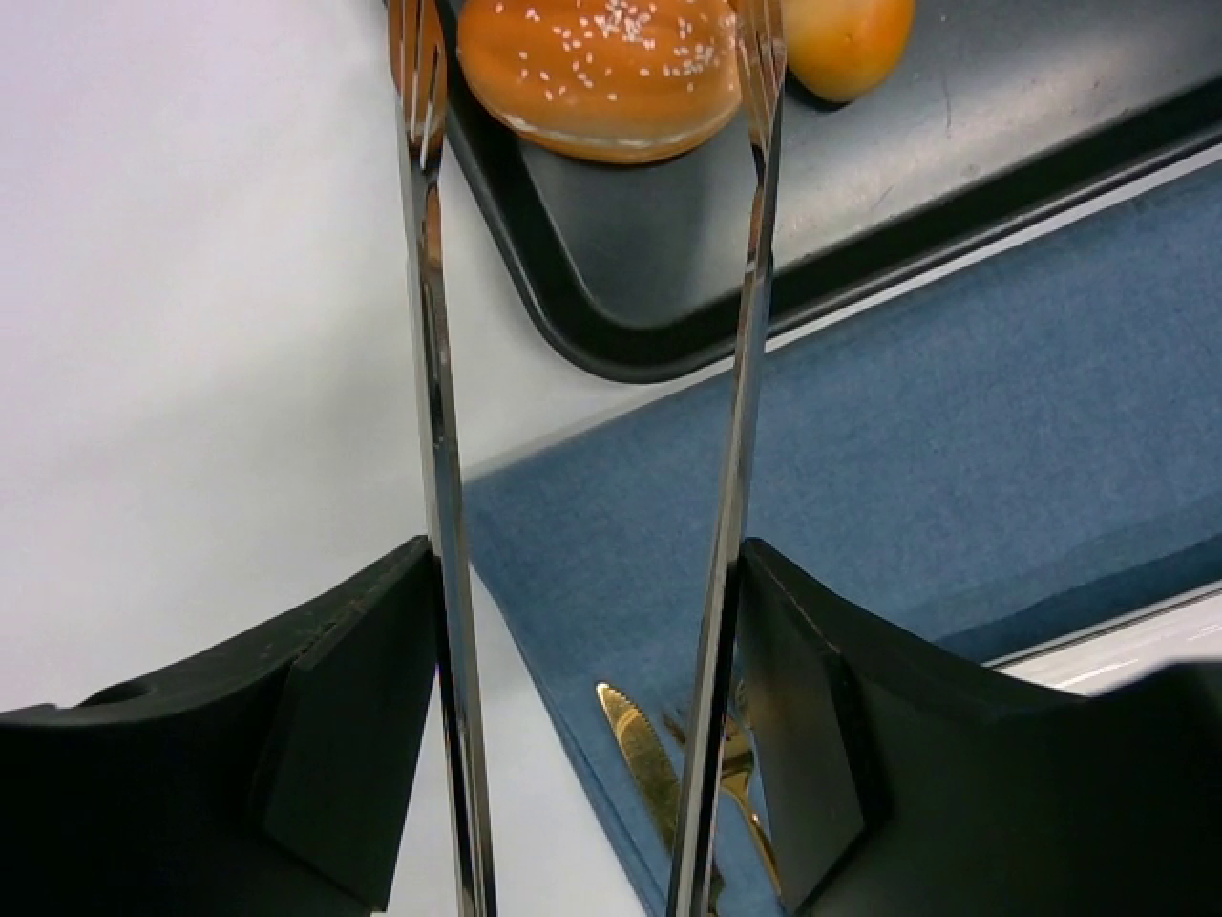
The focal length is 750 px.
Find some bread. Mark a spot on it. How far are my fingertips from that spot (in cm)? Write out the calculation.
Where the fingertips would meet: at (584, 552), depth ≈ 14.9 cm
Bread: at (604, 81), depth ≈ 19.7 cm
Ahead = object depth − fingertip depth = 19.7 − 14.9 = 4.8 cm
Right of the fingertips ≈ 0.3 cm
Down from the fingertips ≈ -11.8 cm
Total distance = √(ahead² + right² + down²) = √(4.8² + 0.3² + (-11.8)²) = 12.7 cm
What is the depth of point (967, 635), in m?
0.269
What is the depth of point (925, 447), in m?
0.255
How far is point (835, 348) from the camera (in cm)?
24.7
